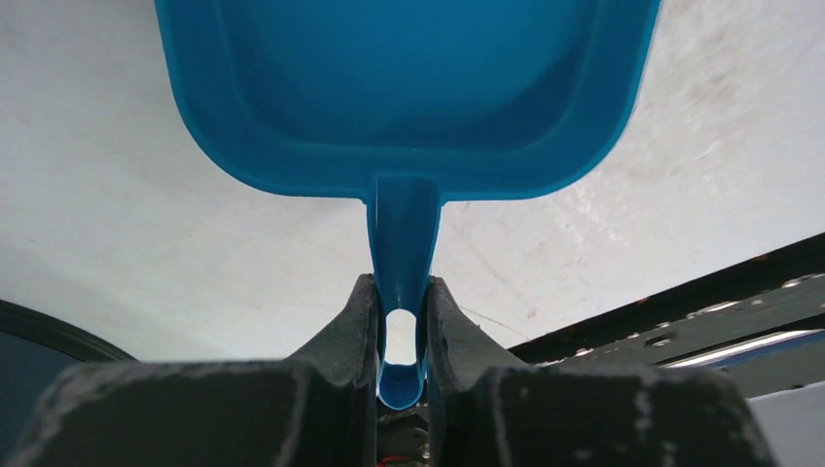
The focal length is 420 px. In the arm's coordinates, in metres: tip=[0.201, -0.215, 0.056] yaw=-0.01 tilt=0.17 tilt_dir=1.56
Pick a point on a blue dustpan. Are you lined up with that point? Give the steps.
Blue dustpan: pixel (408, 106)
Where the gripper would land: (410, 206)
Error right in the picture ≈ 0.000 m
Error up in the picture ≈ 0.053 m
Picture right, in the arm's axes = (cos(yaw), sin(yaw)) = (cos(-0.01), sin(-0.01)) = (1.000, -0.010)
Picture up, in the arm's axes = (-sin(yaw), cos(yaw)) = (0.010, 1.000)
Move = error right × picture right + error up × picture up = 0.000 × (1.000, -0.010) + 0.053 × (0.010, 1.000) = (0.001, 0.053) m
Target = tip + move = (0.201, -0.215) + (0.001, 0.053) = (0.202, -0.162) m
Length of the move = √(0.001² + 0.053²) = 0.053 m
Lined up (within 0.02 m)? 0.053 ≥ 0.02, so no
